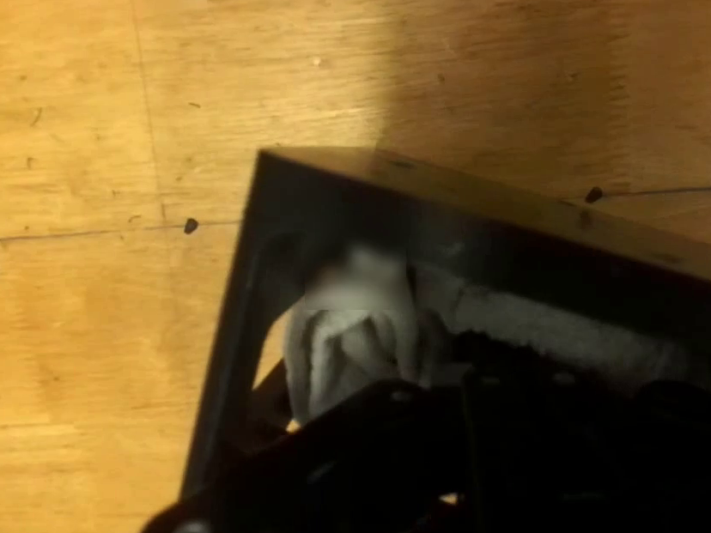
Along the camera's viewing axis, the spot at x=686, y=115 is 20.4 centimeters out.
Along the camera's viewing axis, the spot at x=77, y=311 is 25.5 centimeters out.
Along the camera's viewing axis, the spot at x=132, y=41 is 23.1 centimeters out.
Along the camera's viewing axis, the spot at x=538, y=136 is 21.3 centimeters out.
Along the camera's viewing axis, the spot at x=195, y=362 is 25.0 centimeters out.
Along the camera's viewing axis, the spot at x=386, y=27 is 21.5 centimeters out.
